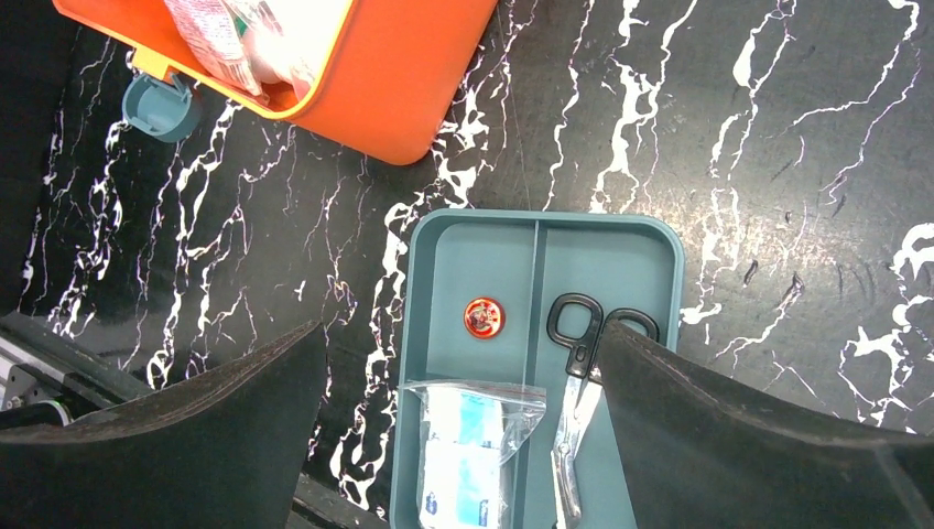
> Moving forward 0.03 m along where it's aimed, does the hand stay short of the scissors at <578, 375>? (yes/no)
Yes.
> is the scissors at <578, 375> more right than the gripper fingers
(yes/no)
Yes.
